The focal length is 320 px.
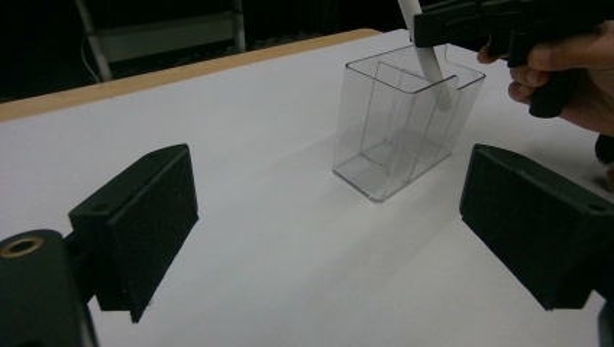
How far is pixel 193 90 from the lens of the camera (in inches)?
16.54

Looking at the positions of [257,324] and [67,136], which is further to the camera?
[67,136]

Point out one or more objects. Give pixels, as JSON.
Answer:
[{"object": "clear box", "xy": [406, 120]}]

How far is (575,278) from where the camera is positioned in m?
0.07

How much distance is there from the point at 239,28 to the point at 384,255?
75.77 inches

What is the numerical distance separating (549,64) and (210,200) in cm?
27.8

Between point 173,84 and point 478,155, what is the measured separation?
42.7 centimetres

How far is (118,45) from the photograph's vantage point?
59.18 inches

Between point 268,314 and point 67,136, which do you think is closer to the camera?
point 268,314

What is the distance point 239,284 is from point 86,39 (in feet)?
5.73

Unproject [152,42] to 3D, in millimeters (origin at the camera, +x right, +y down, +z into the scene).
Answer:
(-791, -674, 1601)

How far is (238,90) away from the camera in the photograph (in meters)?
0.43

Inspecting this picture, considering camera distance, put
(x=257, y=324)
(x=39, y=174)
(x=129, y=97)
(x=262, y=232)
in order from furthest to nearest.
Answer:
(x=129, y=97)
(x=39, y=174)
(x=262, y=232)
(x=257, y=324)

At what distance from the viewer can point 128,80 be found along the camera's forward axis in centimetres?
47.4

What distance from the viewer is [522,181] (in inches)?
3.07

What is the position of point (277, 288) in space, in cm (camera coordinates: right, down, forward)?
(-1.9, 7.4, 20.3)

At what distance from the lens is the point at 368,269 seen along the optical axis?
218 mm

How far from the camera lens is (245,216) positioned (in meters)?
0.25
